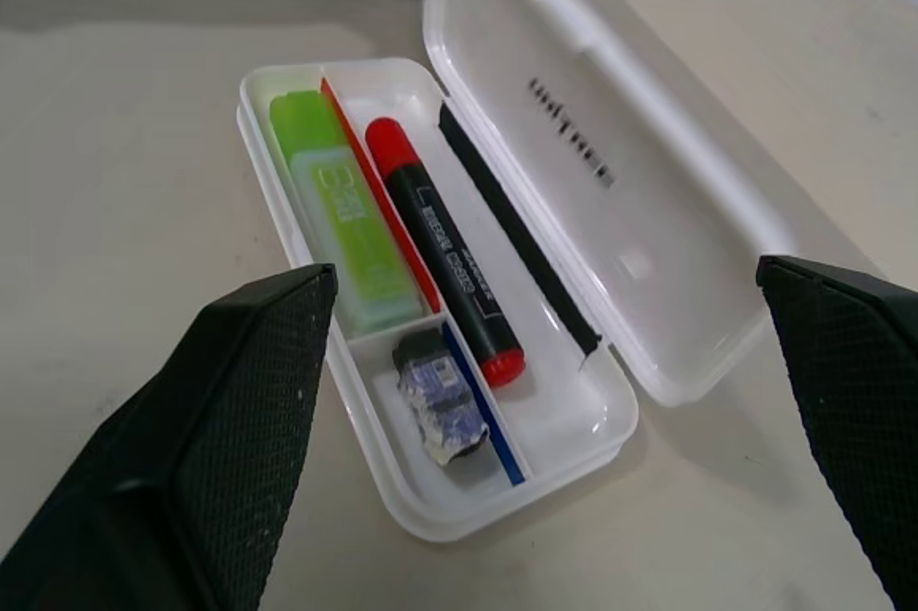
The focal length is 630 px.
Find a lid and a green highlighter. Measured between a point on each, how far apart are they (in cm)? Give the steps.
Lid: pixel (655, 230), depth ≈ 22.4 cm
Green highlighter: pixel (351, 237), depth ≈ 22.9 cm
Offset across the image ≈ 11.0 cm
Depth offset = 22.9 - 22.4 = 0.5 cm
Distance = sqrt(offset across the image^2 + depth offset^2) = sqrt(11.0^2 + 0.5^2) = 11.0 cm
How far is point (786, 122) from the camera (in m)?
0.389
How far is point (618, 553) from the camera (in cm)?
19.3
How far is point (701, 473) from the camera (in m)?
0.216
